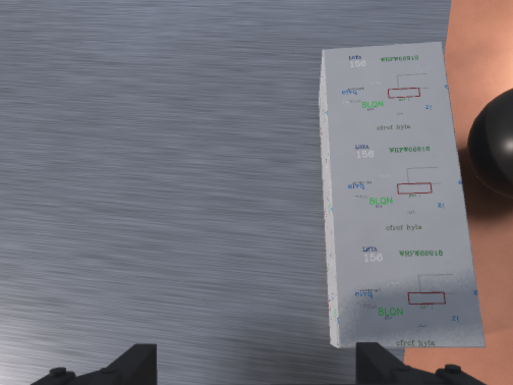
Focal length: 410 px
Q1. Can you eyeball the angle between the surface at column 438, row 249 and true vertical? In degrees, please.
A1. around 90°

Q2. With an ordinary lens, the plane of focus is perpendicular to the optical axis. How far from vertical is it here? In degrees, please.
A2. around 70°

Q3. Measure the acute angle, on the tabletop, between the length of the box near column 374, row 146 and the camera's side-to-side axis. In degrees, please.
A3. around 90°

